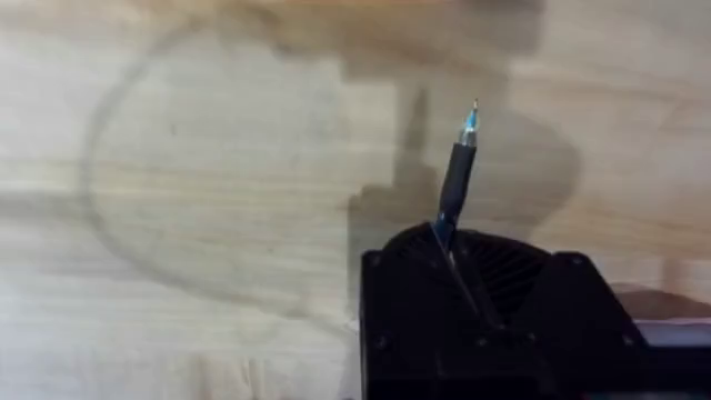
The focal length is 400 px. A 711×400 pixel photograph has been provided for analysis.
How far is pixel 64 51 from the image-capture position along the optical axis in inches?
7.93

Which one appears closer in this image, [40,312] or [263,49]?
[263,49]

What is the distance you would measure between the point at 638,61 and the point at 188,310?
11.35 inches

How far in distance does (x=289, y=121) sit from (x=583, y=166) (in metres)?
0.17

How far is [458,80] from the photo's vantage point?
0.21 meters

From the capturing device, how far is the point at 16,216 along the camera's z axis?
0.22m

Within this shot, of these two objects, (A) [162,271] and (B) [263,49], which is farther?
(A) [162,271]

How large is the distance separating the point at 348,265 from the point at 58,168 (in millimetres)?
167

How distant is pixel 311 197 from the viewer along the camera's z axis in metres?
0.23

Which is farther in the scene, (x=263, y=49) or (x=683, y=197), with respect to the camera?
(x=683, y=197)

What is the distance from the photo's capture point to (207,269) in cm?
23.6

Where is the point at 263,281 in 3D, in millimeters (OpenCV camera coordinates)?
(-53, 46, 240)

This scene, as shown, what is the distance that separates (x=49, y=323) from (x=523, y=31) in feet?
1.03

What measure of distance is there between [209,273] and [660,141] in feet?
0.88

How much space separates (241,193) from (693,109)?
0.26 meters

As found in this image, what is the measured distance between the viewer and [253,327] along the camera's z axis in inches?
9.74

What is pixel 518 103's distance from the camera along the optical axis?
0.719 feet

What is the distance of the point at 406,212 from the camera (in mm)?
233

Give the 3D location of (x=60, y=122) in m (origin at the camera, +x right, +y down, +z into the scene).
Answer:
(-0.152, -0.042, 0.211)

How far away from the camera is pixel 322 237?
235mm

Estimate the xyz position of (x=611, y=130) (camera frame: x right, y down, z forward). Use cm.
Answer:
(14.5, -4.1, 22.5)
